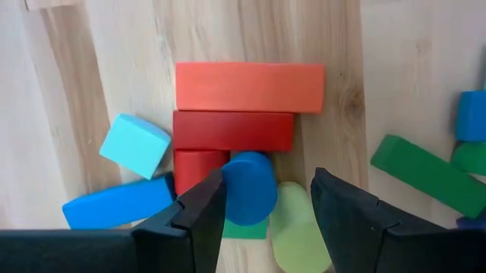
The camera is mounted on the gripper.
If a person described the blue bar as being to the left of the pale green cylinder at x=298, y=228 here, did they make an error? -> No.
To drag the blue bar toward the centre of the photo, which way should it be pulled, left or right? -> Right.
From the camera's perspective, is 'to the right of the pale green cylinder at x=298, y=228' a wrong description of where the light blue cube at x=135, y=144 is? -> Yes.
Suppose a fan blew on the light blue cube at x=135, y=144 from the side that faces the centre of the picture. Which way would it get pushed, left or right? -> Left.
